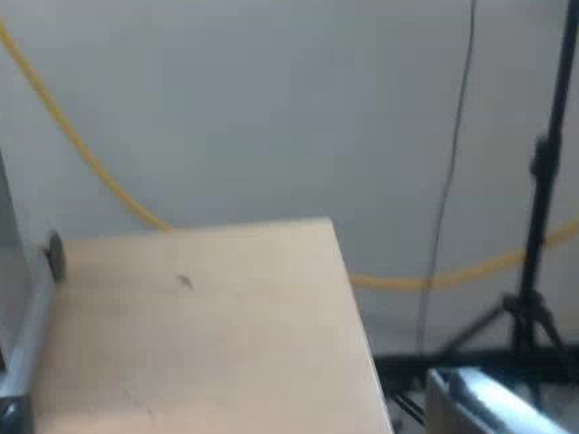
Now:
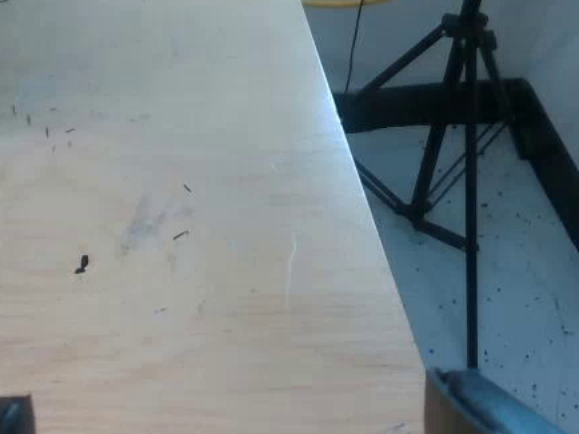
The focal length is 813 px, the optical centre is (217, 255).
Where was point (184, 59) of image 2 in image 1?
[259, 353]
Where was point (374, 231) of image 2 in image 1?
out of view
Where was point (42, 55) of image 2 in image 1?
[149, 350]
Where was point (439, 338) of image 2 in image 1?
out of view
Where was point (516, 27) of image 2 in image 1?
out of view
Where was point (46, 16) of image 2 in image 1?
[154, 319]
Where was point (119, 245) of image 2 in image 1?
out of view
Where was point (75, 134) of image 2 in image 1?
[172, 415]
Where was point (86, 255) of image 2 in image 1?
out of view
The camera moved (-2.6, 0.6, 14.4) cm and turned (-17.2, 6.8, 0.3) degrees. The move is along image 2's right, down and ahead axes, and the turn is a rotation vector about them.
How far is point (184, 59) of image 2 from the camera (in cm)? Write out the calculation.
Same point in image 1: (259, 353)
Lens distortion: small
Corrected for the turn = (259, 353) rotated by (17.2, -6.8, -0.3) degrees = (161, 107)
Shift in y = 107 - 59 = 48 px
Pixels from centre = 107 - 255 = -148 px
Depth = (focal length * move down - pixels from centre * move ahead) / shift = (813 * 0.6 - (-148) * 14.4) / 48 = (487.8 - (-2131.2)) / 48 = 2619 / 48 = 54.6 cm
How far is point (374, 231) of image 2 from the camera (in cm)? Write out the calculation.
Same point in image 1: out of view, so can't triangulate
Depth ≈ 45.4 cm
